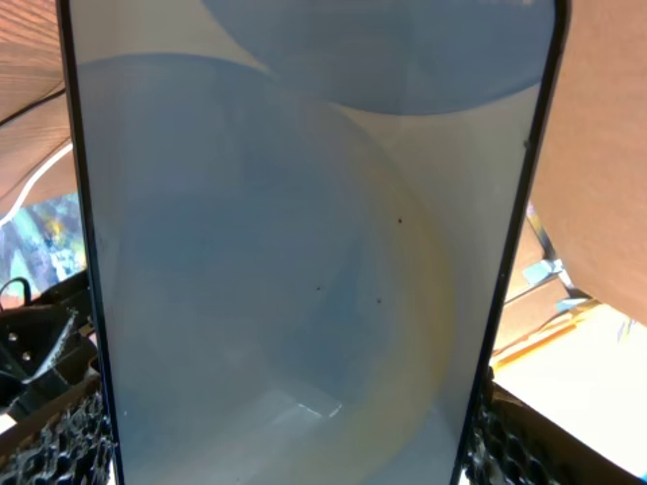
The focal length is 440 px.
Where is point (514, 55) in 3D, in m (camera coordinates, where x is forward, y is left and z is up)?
(0.073, -0.031, 0.031)

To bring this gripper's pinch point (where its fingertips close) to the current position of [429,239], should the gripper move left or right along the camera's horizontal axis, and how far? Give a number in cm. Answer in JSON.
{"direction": "right", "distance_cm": 2.6}

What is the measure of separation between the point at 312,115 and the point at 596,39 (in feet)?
1.689

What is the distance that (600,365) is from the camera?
107.9cm

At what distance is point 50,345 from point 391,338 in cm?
38.0

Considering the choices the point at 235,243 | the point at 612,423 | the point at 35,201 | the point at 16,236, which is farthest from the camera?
the point at 612,423

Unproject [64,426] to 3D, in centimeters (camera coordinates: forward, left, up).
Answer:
(7.0, 4.3, -3.1)

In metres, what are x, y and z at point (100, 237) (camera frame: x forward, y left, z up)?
(0.075, 0.040, 0.001)

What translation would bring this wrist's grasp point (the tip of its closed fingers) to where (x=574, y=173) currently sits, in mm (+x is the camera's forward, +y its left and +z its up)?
(587, -386, 139)

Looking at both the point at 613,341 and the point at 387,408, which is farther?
the point at 613,341

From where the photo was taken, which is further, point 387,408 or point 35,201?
point 35,201

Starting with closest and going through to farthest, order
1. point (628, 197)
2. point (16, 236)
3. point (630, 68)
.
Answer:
point (630, 68) < point (628, 197) < point (16, 236)

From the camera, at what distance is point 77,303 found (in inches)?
17.31

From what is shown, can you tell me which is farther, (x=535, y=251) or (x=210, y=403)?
(x=535, y=251)

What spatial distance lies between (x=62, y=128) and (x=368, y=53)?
0.569 m

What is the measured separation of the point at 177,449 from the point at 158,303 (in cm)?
3.3

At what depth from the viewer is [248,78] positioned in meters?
0.070

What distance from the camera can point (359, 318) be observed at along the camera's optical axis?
8.4 cm

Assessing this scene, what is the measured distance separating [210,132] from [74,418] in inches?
2.16

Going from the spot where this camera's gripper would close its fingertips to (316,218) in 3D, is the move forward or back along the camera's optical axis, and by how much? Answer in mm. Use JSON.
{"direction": "back", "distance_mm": 17}

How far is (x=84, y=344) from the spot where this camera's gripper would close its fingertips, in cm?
42.1

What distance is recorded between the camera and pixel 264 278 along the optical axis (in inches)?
3.13

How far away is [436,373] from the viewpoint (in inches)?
3.48

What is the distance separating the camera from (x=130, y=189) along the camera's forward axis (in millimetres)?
73

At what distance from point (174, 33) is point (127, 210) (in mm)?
30

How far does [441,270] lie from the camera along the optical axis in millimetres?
83

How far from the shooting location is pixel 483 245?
0.082 metres
